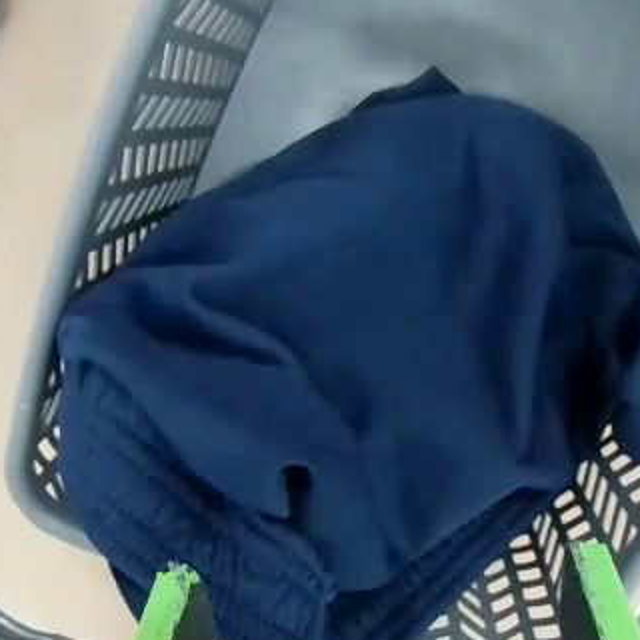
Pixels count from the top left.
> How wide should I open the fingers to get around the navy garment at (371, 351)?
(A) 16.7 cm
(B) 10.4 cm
A
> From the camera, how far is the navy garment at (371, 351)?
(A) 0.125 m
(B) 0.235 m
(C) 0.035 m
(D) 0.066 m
B
